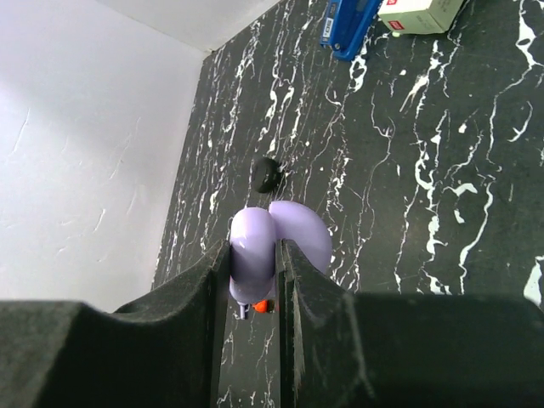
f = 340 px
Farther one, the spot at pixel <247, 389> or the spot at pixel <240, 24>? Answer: The spot at pixel <240, 24>.
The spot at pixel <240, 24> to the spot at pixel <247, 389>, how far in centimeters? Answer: 65.8 cm.
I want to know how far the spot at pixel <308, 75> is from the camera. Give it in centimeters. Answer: 43.7 cm.
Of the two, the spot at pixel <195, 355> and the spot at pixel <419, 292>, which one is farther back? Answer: The spot at pixel <419, 292>.
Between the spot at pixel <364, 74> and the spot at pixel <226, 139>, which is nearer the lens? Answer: The spot at pixel <364, 74>.
